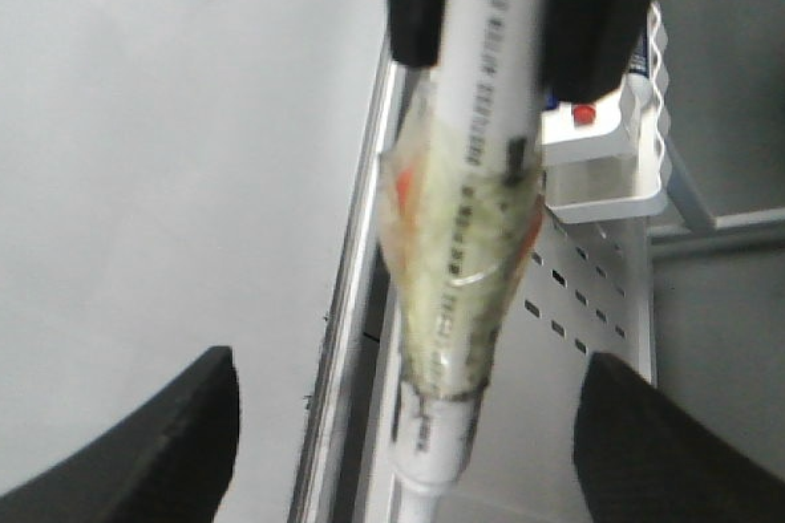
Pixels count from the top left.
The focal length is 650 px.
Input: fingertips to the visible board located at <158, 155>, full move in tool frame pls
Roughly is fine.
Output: The fingertips need to go 82 mm left, 12 mm up and 115 mm forward.
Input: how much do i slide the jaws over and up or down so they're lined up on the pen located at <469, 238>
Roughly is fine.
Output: 8 mm right and 36 mm up.
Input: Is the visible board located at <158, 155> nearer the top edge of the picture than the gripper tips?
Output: Yes.
